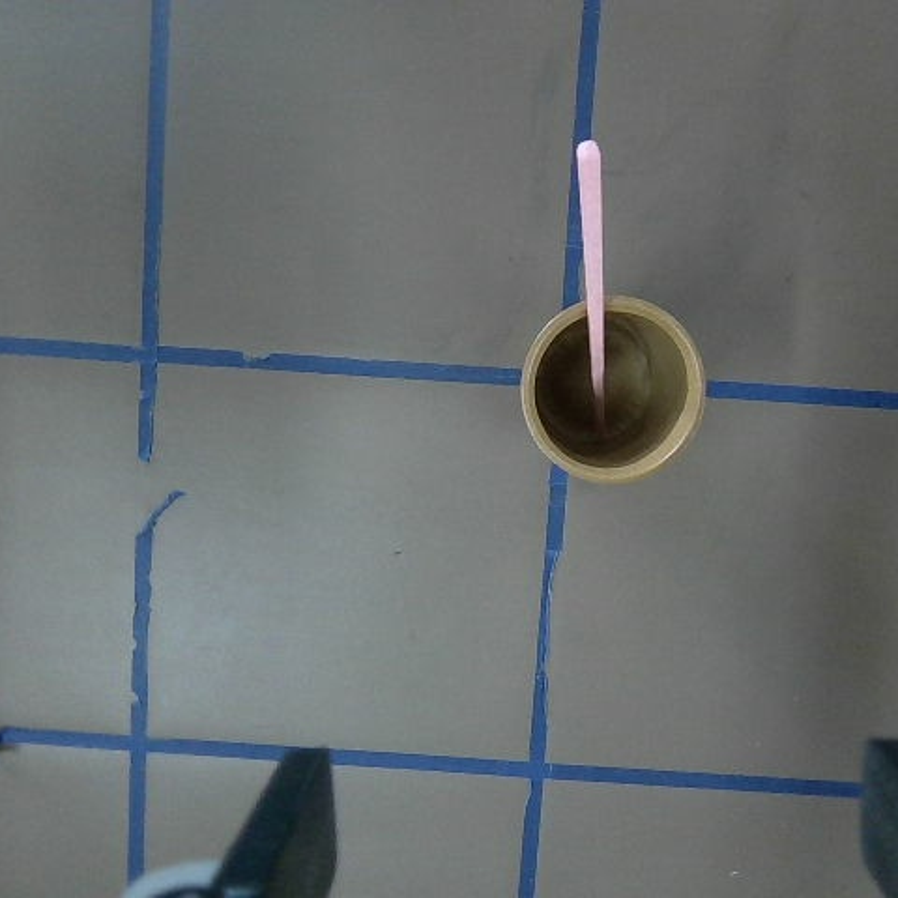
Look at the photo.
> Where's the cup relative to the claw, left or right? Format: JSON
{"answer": "right"}
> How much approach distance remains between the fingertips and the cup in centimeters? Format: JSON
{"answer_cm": 29.3}
